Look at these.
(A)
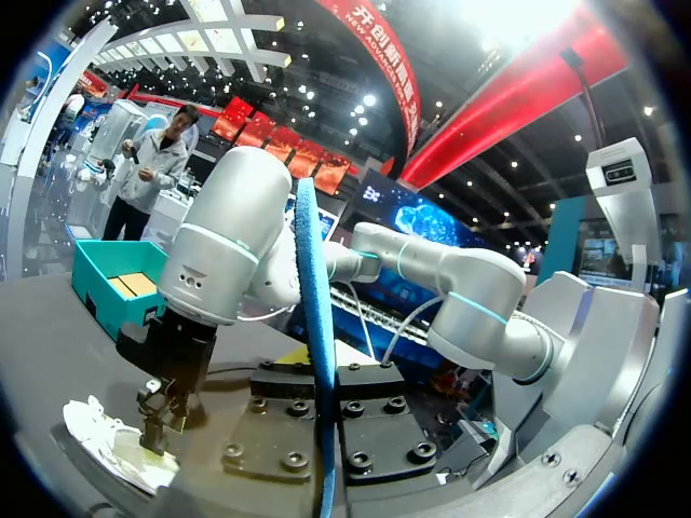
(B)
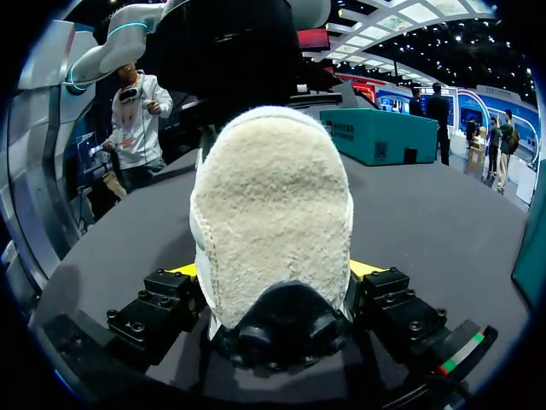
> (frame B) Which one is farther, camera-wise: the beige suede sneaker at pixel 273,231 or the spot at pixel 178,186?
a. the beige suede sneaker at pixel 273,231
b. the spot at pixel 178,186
b
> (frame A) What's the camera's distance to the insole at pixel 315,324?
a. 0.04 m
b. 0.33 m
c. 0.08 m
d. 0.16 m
c
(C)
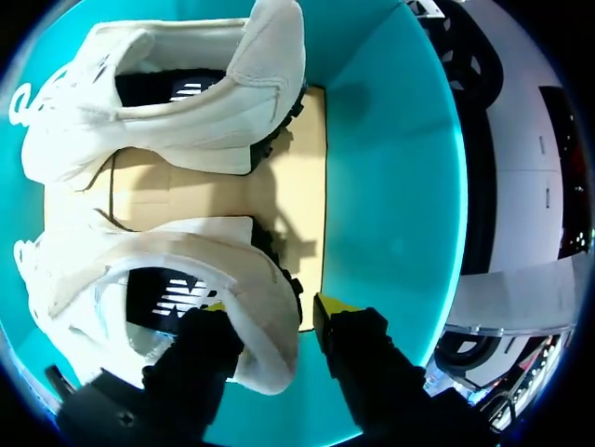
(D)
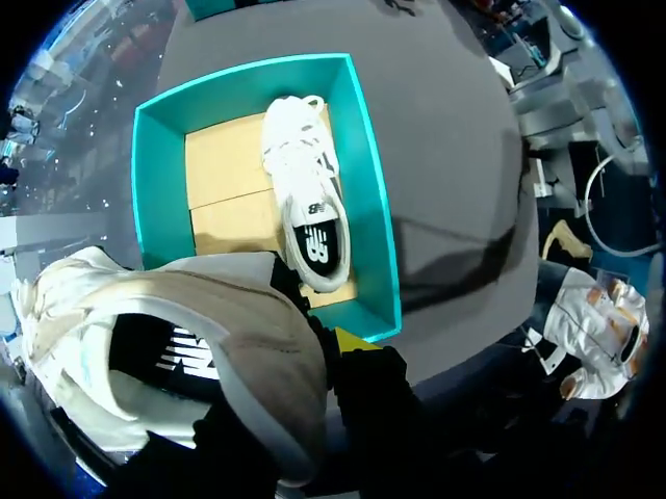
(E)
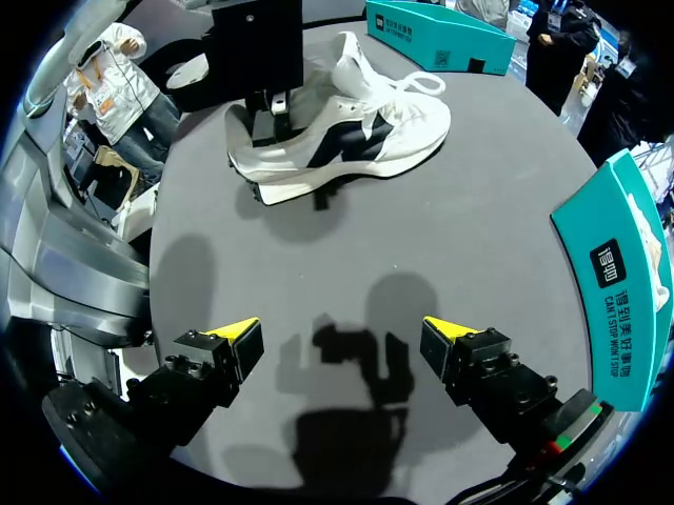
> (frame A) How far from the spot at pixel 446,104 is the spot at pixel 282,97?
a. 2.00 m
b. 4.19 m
b
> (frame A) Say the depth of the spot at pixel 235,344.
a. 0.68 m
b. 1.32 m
a
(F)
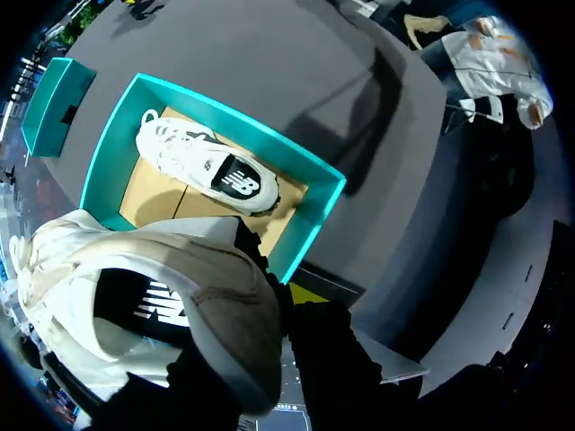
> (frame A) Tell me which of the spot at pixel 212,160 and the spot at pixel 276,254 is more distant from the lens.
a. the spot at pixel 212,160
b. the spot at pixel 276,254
a
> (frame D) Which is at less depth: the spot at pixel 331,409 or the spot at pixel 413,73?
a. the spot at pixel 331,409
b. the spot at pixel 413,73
b
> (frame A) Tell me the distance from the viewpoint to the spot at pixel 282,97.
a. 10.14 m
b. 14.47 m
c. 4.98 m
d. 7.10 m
c
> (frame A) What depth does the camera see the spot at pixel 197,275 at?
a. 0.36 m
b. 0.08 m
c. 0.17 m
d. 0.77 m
c
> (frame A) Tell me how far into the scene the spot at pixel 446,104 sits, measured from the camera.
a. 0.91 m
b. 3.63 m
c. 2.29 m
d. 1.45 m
b
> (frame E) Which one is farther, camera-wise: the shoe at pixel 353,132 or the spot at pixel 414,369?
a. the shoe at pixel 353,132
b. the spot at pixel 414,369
a
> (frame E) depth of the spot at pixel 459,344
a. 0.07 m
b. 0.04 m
a
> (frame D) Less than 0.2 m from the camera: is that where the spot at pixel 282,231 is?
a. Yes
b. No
b
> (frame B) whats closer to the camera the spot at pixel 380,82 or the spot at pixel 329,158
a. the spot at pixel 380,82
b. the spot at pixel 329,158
b
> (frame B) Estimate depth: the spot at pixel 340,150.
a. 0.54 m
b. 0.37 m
a
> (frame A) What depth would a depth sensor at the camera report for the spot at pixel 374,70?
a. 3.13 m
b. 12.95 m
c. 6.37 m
a
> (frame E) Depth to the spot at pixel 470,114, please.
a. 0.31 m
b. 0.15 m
a
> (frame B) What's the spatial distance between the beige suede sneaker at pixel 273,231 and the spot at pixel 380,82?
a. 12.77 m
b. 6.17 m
b
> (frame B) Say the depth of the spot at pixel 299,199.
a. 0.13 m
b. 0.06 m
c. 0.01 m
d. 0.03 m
b
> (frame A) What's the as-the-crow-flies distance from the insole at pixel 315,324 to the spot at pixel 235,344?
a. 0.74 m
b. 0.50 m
a
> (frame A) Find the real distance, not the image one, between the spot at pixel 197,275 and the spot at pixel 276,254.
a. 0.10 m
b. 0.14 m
a
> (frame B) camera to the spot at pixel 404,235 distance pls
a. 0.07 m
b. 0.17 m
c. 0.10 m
b
